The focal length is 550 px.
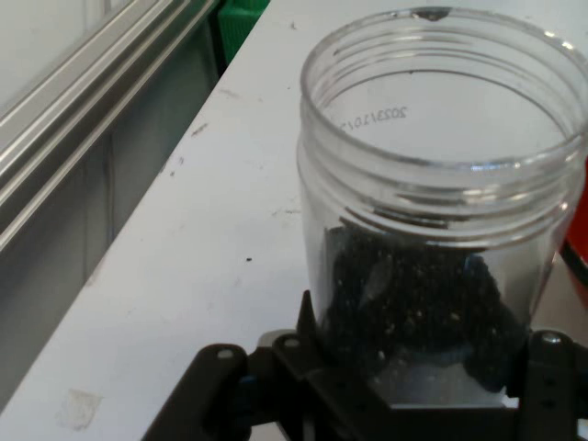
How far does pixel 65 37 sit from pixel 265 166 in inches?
13.60

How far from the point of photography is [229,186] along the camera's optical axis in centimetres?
38.6

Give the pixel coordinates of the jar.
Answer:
[442, 211]

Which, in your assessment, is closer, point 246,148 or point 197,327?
point 197,327

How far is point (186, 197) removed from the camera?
38.1 centimetres

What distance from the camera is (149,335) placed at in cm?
30.1

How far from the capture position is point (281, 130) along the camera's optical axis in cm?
43.1

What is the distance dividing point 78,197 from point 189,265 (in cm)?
35.7

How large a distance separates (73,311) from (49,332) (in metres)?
0.349

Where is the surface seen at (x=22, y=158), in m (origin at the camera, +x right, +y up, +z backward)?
(-0.218, 0.049, -0.449)

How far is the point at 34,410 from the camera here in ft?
0.901

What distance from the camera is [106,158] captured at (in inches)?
26.63

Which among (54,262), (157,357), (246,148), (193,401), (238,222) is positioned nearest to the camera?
(193,401)

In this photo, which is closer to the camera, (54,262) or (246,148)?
(246,148)

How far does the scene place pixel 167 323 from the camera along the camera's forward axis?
1.004 ft

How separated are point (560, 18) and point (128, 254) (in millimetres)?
448

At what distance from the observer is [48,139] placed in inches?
18.75

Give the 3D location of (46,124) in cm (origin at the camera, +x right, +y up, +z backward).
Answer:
(-21.0, 8.1, -47.4)
